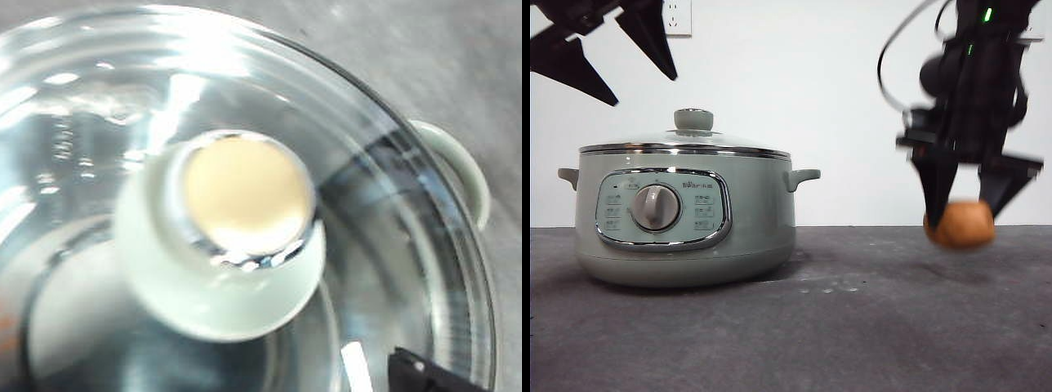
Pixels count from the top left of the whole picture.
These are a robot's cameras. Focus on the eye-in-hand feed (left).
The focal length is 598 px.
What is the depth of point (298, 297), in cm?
18.6
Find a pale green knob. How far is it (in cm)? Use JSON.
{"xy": [247, 203], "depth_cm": 17.1}
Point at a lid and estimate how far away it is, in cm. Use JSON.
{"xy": [153, 290], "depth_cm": 18.0}
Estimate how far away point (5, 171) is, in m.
0.254
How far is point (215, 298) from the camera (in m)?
0.179
